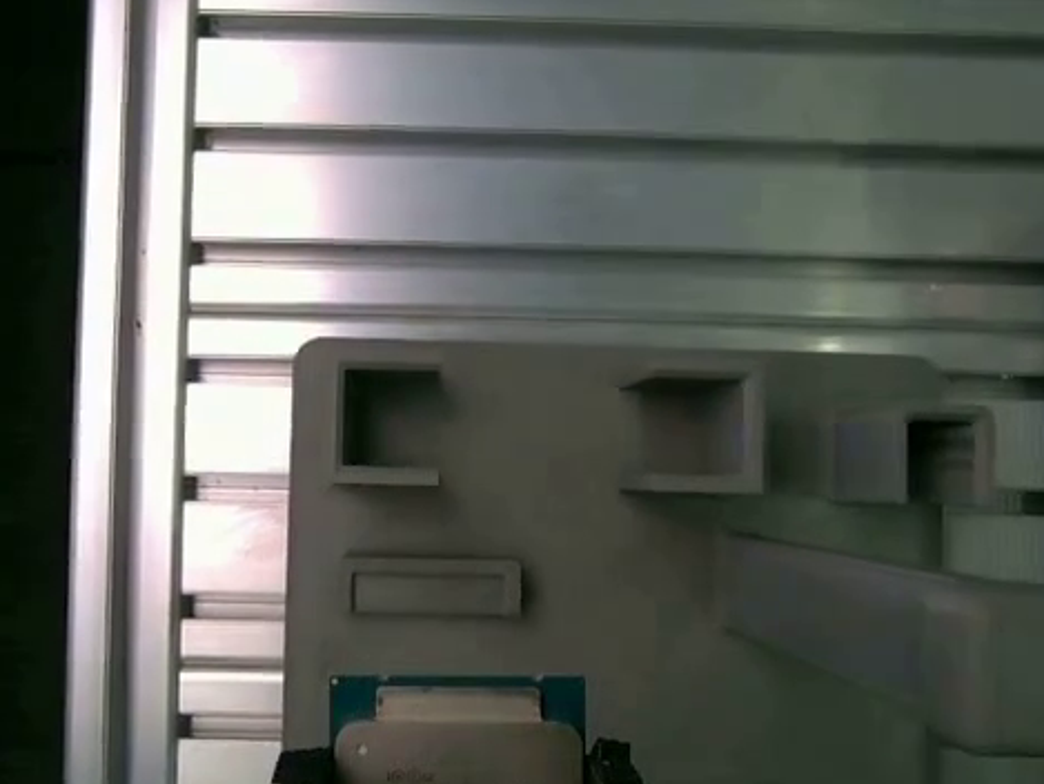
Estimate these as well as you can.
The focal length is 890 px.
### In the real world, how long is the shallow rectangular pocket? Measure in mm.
54 millimetres.

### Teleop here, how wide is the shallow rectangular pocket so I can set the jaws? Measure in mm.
18 millimetres.

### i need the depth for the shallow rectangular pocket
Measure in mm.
281 millimetres.

